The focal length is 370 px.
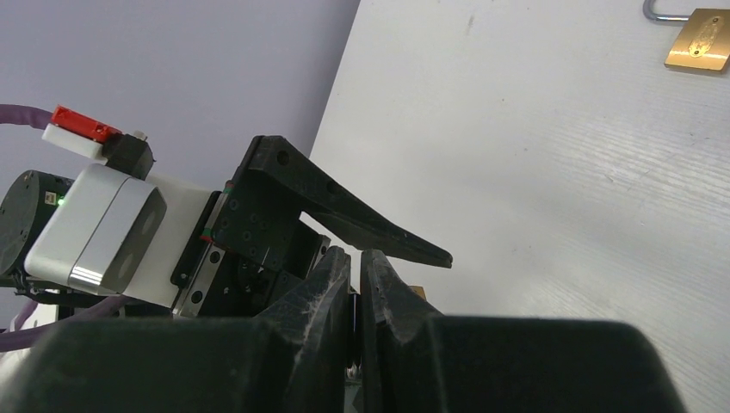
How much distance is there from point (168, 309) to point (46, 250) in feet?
0.211

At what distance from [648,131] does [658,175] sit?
42 millimetres

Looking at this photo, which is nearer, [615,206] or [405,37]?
[615,206]

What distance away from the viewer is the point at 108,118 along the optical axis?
56.6 centimetres

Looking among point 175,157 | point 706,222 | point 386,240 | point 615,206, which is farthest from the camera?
point 175,157

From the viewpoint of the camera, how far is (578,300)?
362mm

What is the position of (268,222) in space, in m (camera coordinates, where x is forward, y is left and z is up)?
(0.196, 0.049, -0.009)

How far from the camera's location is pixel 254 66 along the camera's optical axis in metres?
0.663

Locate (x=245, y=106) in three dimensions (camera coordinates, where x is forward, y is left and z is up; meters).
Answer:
(0.684, 0.215, 0.182)

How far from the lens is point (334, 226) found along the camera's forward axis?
0.212m

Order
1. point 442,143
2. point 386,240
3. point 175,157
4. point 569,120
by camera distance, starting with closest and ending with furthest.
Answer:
point 386,240 < point 569,120 < point 442,143 < point 175,157

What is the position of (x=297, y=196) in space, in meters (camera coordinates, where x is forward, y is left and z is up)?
(0.192, 0.033, 0.004)

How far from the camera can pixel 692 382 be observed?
29.6cm

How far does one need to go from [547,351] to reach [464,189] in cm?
45.4

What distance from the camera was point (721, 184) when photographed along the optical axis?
0.291 m

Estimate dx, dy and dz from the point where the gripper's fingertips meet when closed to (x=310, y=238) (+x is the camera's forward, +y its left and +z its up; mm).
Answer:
(81, 30, -3)

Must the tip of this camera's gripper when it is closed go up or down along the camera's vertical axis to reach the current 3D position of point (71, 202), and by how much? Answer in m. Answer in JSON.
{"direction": "up", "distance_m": 0.019}

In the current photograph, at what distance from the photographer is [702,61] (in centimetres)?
29.5

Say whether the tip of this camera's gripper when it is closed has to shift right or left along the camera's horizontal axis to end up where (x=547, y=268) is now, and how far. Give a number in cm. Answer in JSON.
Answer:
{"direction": "right", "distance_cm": 19.6}

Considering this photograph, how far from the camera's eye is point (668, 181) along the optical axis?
1.039 ft

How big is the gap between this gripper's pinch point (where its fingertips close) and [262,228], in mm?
66

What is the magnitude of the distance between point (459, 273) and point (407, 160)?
0.180 meters

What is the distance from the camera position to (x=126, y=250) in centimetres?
14.0

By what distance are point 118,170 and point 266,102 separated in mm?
603

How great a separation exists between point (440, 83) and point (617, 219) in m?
0.280

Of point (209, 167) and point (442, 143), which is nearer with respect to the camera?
point (442, 143)

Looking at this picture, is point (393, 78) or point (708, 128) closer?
point (708, 128)
